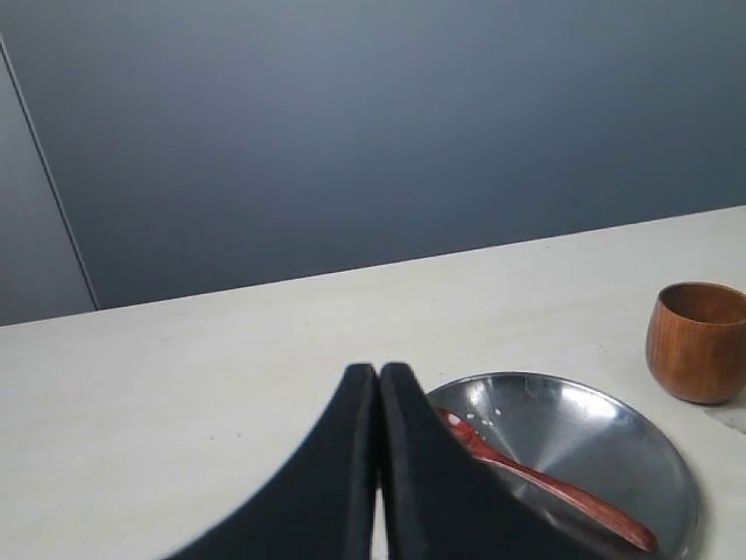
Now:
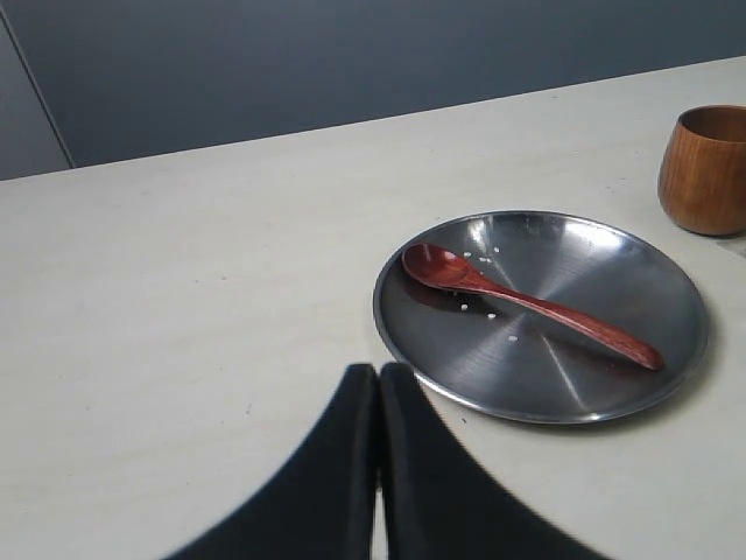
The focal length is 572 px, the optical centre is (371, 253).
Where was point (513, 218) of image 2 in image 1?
[512, 379]
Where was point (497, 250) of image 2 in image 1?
[498, 412]
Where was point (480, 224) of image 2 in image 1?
[481, 385]
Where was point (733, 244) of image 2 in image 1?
[719, 413]
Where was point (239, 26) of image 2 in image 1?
[259, 171]
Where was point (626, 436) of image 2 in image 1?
out of view
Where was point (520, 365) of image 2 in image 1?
hidden
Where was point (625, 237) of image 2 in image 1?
[617, 405]
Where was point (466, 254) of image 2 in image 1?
[469, 416]
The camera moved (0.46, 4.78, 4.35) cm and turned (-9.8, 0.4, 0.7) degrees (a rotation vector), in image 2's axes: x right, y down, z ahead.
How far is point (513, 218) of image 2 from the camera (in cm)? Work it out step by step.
Same point in image 1: (512, 379)
Lens distortion: small
Corrected for the turn = (512, 379) rotated by (9.8, -0.4, -0.7) degrees = (506, 277)
Parallax in y = 277 - 218 = 59 px
Pixels from centre = 277 - 253 = 24 px
Depth = (focal length * move down - pixels from centre * move ahead) / parallax = (572 * 4.78 - 24 * 4.35) / 59 = (2734.16 - 104.4) / 59 = 2629.76 / 59 = 44.6 cm
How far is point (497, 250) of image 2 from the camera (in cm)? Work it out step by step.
Same point in image 1: (498, 412)
Lens distortion: small
Corrected for the turn = (498, 412) rotated by (9.8, -0.4, -0.7) degrees = (491, 309)
Parallax in y = 309 - 250 = 59 px
Pixels from centre = 309 - 253 = 56 px
Depth = (focal length * move down - pixels from centre * move ahead) / parallax = (572 * 4.78 - 56 * 4.35) / 59 = (2734.16 - 243.6) / 59 = 2490.56 / 59 = 42.2 cm
